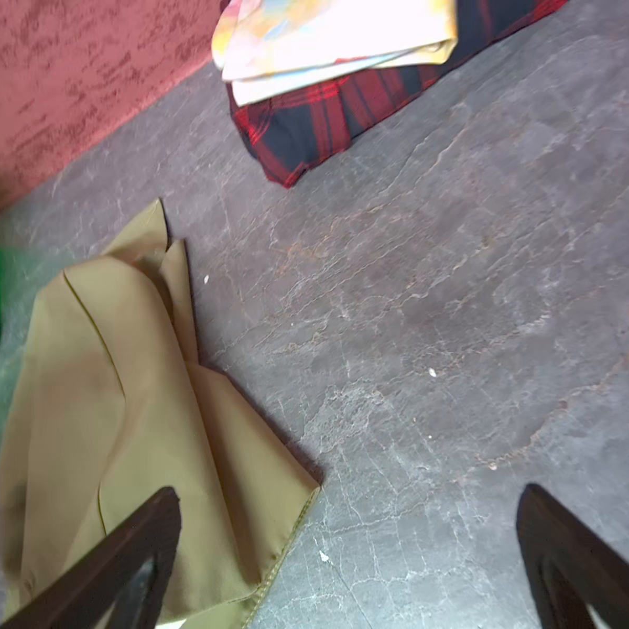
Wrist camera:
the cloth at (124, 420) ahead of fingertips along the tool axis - 141 millimetres
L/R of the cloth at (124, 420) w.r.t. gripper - Left
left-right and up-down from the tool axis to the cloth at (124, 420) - Left: 162 millimetres, then down: 105 millimetres
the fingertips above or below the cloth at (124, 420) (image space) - Below
